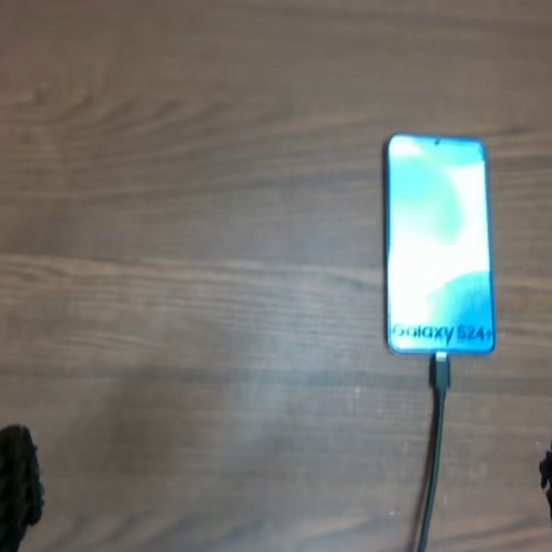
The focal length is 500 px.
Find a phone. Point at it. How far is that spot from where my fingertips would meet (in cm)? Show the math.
Where the fingertips would meet: pixel (274, 453), depth: about 9.5 cm
Phone: pixel (439, 232), depth: about 35.1 cm
Forward = object depth - fingertip depth = 35.1 - 9.5 = 25.6 cm
Right of the fingertips: about 11.4 cm
Down from the fingertips: about -6.5 cm
Straight-line distance = sqrt(forward^2 + right^2 + down^2) = sqrt(25.6^2 + 11.4^2 + (-6.5)^2) = 28.8 cm
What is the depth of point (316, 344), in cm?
33.7
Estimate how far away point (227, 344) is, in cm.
33.2
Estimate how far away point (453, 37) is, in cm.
39.4
